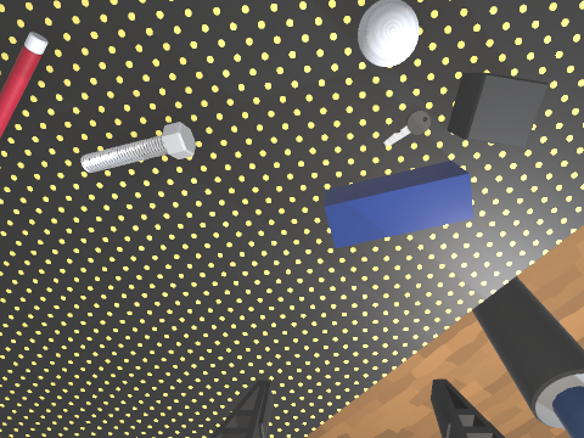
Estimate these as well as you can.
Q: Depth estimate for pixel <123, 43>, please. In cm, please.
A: 28.6
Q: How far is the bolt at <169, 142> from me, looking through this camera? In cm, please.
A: 28.6
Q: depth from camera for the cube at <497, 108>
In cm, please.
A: 22.9
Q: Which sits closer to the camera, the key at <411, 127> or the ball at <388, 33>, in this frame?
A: ball
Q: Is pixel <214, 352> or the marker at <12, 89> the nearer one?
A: marker at <12, 89>
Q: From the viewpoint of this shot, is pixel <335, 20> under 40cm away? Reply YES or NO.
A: YES
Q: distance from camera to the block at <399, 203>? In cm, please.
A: 26.5
